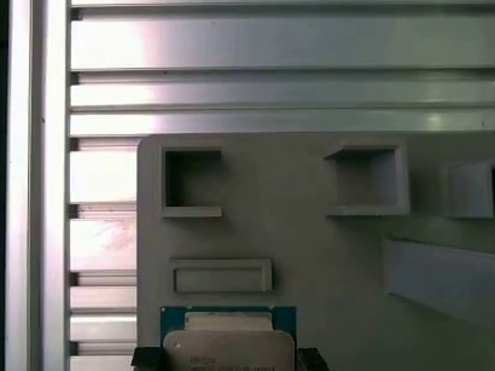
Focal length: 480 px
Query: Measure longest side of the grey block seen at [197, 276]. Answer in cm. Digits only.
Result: 5.3
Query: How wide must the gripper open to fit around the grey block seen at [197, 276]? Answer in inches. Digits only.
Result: 0.7
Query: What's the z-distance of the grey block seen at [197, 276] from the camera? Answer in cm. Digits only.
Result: 26.3
